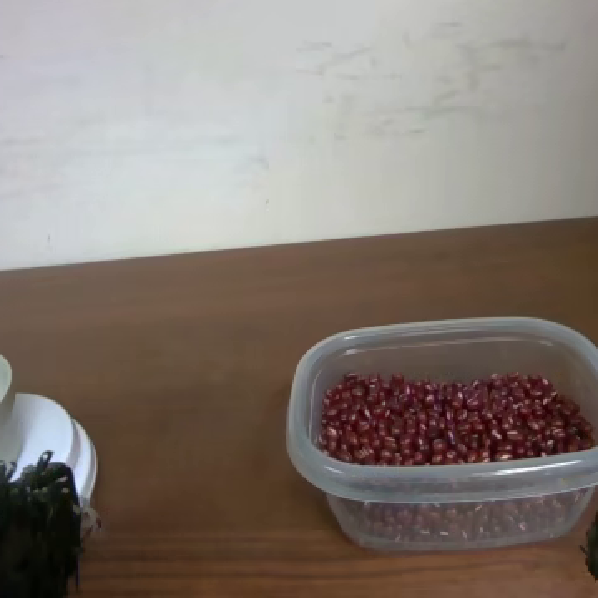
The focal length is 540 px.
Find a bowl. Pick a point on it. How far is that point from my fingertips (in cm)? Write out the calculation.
Where the fingertips would meet: at (343, 496), depth ≈ 9.5 cm
Bowl: at (484, 505), depth ≈ 23.6 cm
Ahead = object depth − fingertip depth = 23.6 − 9.5 = 14.1 cm
Right of the fingertips ≈ 6.2 cm
Down from the fingertips ≈ 5.6 cm
Straight-line distance = √(ahead² + right² + down²) = √(14.1² + 6.2² + 5.6²) = 16.4 cm
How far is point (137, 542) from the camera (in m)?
0.29
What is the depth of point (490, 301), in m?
0.47
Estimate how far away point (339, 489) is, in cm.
22.4
